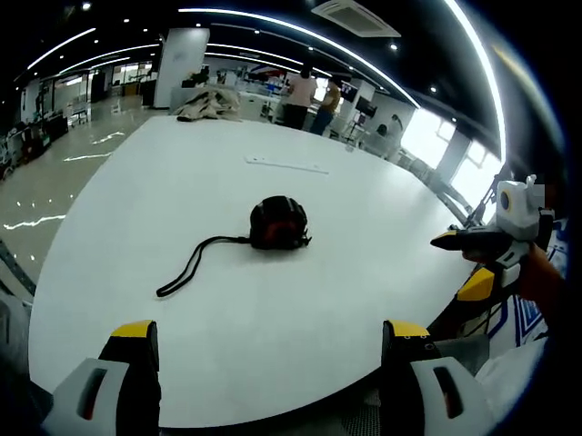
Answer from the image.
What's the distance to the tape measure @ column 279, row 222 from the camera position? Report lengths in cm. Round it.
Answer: Looks like 28 centimeters.
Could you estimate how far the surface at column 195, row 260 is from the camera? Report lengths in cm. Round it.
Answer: It's 27 centimeters away.
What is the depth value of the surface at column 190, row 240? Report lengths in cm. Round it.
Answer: I'd say 29 centimeters.
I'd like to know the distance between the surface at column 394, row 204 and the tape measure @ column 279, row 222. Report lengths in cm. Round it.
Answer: 62 centimeters
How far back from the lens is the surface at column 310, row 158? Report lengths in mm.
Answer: Close to 731 millimeters.
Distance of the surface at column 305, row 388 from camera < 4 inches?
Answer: no
